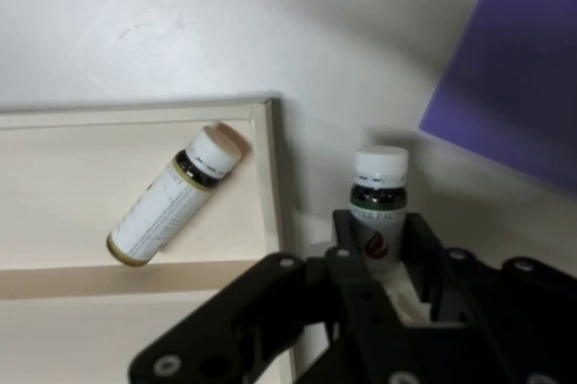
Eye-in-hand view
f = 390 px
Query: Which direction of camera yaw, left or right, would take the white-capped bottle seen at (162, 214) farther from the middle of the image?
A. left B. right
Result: B
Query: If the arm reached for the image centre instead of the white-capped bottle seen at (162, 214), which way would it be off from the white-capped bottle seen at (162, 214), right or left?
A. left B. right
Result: B
